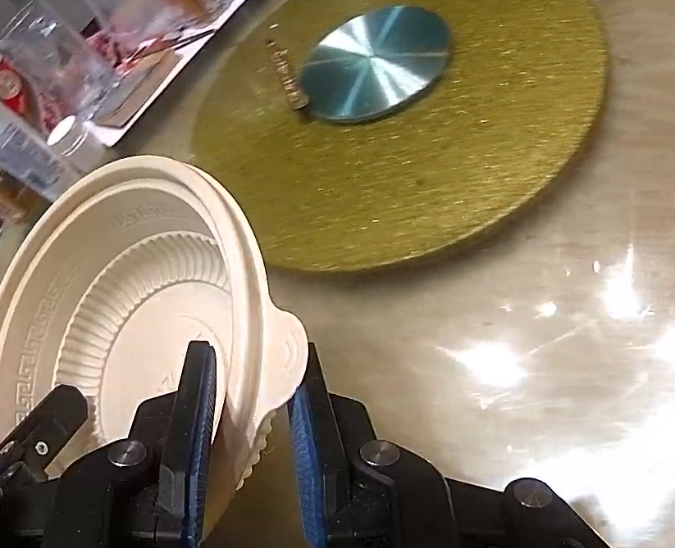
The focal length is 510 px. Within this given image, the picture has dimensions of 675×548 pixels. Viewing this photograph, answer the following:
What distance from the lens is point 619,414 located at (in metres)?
0.20

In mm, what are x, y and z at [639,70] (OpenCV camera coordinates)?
(197, -120, 260)

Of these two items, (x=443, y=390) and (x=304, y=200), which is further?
(x=304, y=200)

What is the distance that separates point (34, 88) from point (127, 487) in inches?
20.33

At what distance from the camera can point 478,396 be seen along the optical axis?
0.757ft

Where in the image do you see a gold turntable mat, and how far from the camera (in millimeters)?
(402, 113), 303 millimeters

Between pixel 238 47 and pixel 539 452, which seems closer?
pixel 539 452

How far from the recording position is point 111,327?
0.637ft

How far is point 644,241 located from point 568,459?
11.1 cm

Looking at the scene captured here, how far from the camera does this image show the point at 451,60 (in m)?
0.30

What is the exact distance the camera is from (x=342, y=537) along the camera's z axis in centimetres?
7.1

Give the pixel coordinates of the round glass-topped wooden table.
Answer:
(664, 277)

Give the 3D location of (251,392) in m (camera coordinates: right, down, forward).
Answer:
(-0.019, 0.027, 0.110)

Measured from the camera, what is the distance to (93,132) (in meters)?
0.47

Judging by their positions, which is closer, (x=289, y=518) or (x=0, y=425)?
(x=0, y=425)

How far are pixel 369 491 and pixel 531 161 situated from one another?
0.22m

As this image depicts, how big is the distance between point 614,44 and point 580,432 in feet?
0.79

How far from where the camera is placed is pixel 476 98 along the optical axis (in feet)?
0.92

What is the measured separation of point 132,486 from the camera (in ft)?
0.24
